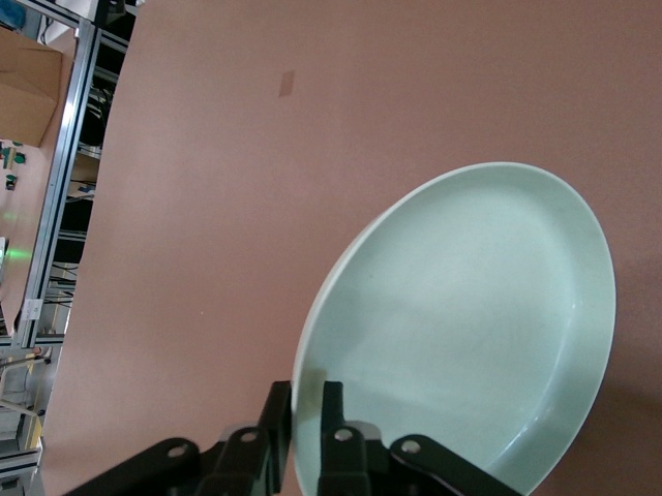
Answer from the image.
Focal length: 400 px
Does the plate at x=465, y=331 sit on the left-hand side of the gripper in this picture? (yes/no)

No.

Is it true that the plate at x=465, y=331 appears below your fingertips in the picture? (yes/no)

No.

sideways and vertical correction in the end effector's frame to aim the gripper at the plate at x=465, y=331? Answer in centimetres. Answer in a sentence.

The alignment correction needed for the plate at x=465, y=331 in the end effector's frame is 6.9 cm to the right and 2.6 cm up.

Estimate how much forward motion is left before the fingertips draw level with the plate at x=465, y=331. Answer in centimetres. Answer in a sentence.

For the fingertips to be even with the plate at x=465, y=331, the arm must advance 1.7 cm.

